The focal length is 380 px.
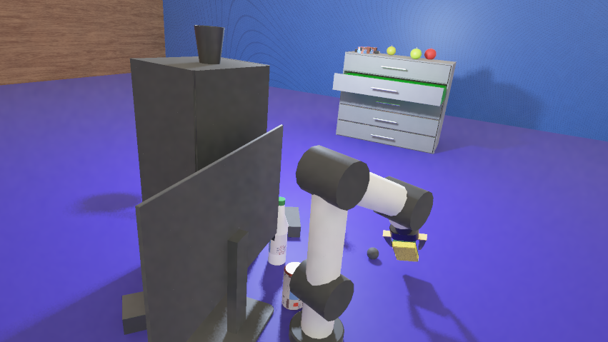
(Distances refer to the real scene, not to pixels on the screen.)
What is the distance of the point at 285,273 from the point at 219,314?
20.6cm

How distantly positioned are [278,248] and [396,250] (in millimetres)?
378

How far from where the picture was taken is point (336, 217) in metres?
0.802

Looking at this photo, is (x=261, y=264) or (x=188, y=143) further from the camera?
(x=261, y=264)

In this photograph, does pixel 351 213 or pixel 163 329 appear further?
pixel 351 213

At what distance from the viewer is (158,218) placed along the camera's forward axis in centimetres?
60.7

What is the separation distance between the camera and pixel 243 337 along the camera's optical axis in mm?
946

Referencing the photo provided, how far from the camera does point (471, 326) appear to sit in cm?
105.6

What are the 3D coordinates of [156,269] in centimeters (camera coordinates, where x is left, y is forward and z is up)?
(24.5, 62.8, -16.4)

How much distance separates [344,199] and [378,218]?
2.950 feet

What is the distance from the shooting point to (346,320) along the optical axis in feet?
3.420

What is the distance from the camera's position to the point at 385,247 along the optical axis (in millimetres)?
1409

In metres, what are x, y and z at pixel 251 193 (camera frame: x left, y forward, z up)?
(0.132, 0.942, -0.056)

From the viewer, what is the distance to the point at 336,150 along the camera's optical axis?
8.071 ft

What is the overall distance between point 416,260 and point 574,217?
42.62 inches

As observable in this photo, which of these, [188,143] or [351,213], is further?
[351,213]

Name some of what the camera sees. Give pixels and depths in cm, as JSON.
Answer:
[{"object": "bottle", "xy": [279, 238], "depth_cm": 121.4}, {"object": "sponge", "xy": [405, 250], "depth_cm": 119.1}, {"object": "monitor", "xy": [210, 251], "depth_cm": 79.7}, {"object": "cup", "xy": [209, 43], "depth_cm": 98.5}]

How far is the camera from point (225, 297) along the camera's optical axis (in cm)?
107.6
